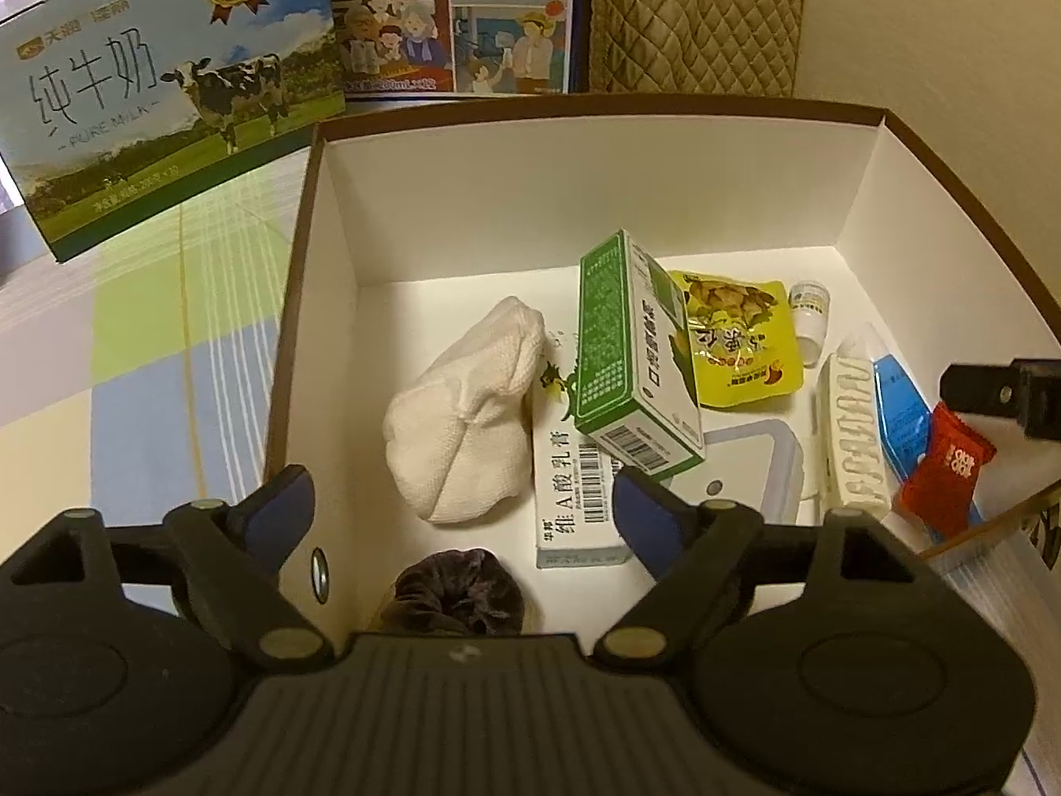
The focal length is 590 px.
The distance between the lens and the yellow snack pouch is 296 millimeters.
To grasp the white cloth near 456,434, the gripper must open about 74 millimeters.
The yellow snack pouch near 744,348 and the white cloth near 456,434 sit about 171 millimeters from each other.
